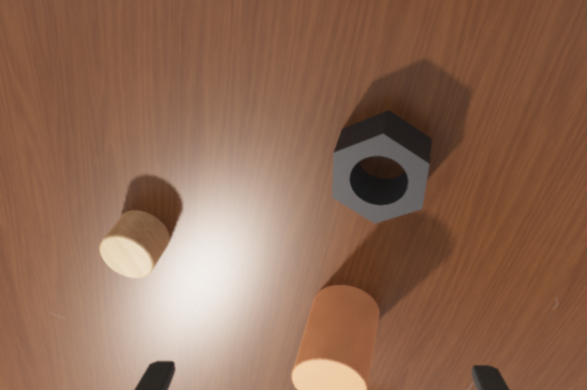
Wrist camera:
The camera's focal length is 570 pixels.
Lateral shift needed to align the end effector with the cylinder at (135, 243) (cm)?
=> Left 9.5 cm.
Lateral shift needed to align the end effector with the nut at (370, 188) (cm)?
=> Right 2.0 cm.
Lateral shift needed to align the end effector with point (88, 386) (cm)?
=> Left 17.7 cm.
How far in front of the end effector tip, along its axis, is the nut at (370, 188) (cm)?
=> 11.4 cm.
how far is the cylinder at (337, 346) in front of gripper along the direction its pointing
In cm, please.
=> 10.4 cm.
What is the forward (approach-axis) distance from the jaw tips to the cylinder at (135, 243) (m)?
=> 0.134 m.
